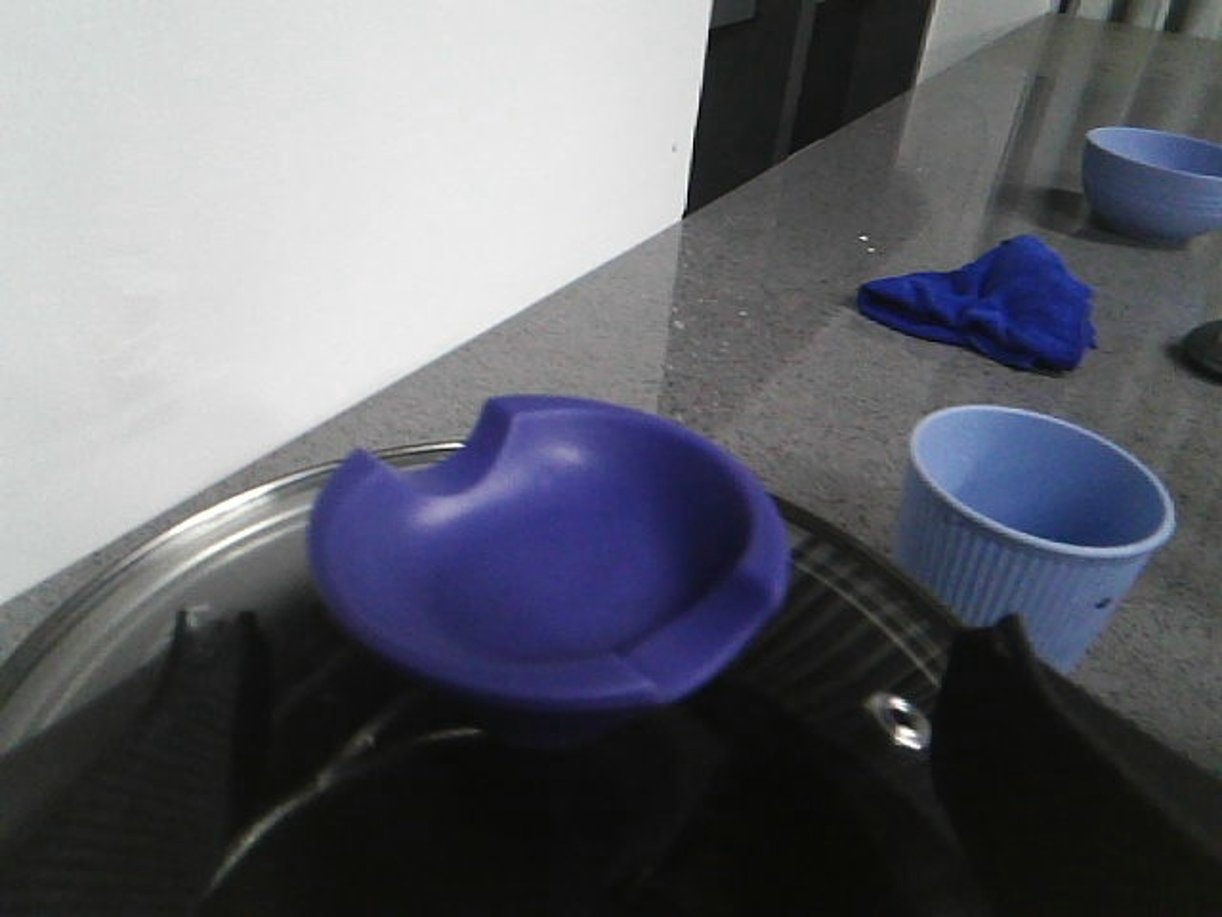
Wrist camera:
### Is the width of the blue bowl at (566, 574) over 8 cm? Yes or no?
no

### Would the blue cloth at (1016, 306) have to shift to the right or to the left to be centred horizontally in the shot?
left

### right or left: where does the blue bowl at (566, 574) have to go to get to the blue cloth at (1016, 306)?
right

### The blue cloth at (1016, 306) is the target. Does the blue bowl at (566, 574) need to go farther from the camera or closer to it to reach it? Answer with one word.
farther

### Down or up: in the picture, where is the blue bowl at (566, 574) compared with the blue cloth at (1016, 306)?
down

